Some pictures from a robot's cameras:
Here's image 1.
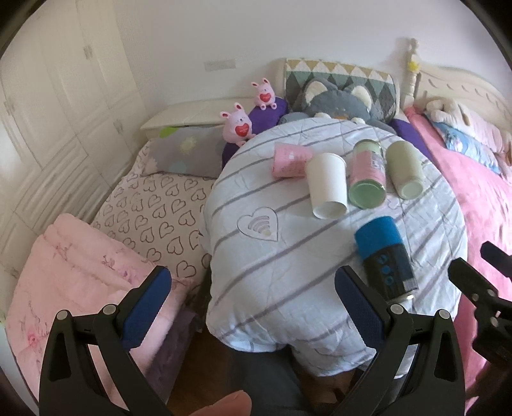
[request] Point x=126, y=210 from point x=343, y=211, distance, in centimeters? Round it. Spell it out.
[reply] One hundred fourteen centimetres.
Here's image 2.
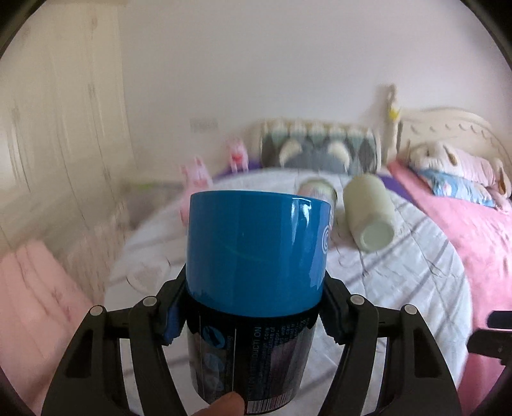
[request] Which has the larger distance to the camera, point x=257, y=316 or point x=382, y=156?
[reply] Point x=382, y=156.
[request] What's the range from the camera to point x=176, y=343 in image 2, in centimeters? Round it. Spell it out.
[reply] Fourteen centimetres.
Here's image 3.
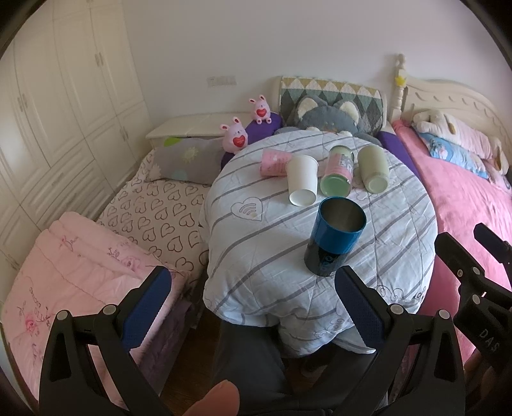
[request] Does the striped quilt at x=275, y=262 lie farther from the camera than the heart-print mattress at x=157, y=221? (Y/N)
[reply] N.
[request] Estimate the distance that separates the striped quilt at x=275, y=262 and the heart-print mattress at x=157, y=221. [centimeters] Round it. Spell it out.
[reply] Eighty-nine centimetres.
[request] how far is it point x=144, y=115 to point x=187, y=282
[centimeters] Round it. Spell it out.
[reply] One hundred eighty-four centimetres.
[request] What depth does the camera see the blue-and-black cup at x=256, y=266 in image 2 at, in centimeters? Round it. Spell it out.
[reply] Seven centimetres.
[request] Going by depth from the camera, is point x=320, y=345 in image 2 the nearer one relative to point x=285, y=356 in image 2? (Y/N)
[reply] N.
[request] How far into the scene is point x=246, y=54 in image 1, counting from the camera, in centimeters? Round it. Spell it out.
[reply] One hundred three centimetres.
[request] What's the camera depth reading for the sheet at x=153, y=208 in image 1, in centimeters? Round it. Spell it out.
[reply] Ninety-seven centimetres.
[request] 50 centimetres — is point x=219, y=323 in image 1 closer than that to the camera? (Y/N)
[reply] Y.
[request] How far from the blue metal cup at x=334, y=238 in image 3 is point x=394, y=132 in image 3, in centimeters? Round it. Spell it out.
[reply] One hundred sixteen centimetres.
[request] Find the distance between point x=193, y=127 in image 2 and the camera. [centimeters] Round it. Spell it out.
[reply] One hundred forty-one centimetres.
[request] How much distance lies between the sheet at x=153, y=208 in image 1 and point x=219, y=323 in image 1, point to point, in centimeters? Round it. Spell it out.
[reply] Eighty-five centimetres.
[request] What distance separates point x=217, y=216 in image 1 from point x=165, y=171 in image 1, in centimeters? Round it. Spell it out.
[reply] Ninety-seven centimetres.
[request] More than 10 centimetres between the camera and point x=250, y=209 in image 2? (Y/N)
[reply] N.
